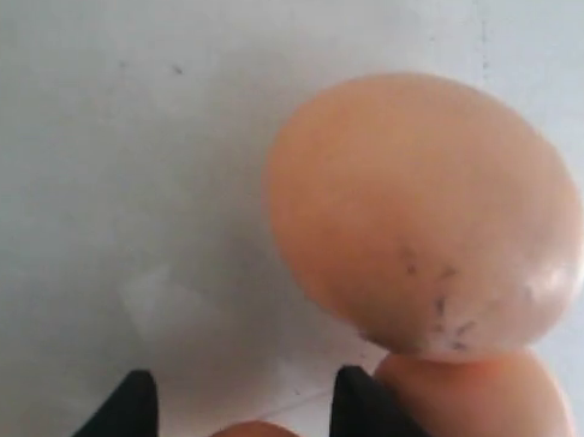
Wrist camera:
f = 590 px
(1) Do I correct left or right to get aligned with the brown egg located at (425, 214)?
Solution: Right
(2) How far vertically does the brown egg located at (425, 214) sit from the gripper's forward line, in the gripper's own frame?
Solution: Up: 4.7 cm
